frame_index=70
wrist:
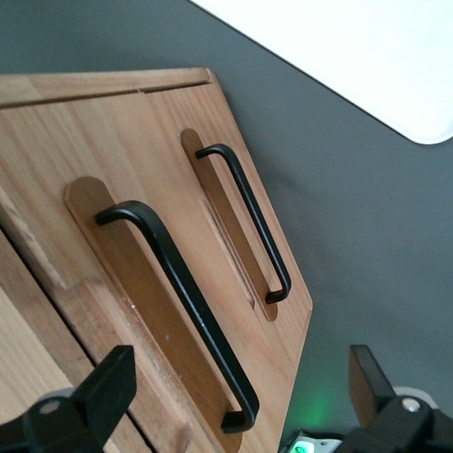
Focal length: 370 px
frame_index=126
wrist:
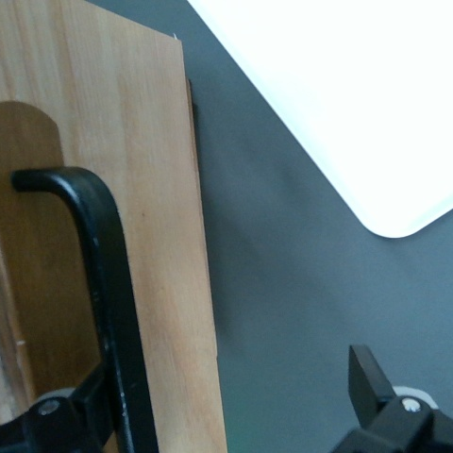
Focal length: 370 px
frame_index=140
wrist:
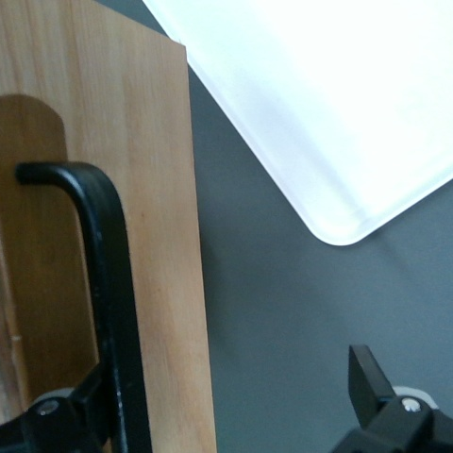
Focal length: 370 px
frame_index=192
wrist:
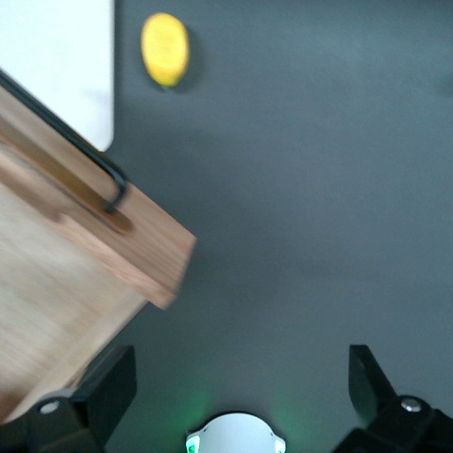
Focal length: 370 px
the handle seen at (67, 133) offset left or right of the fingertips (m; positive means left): 0.125
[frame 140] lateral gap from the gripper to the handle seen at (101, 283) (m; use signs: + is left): 0.039
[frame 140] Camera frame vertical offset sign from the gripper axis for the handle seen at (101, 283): up
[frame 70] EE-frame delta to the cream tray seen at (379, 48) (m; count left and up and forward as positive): (-0.128, 0.205, 0.239)
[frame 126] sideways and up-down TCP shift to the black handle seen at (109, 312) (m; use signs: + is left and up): (0.037, 0.032)
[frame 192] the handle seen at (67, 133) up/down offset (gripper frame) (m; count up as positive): 0.105
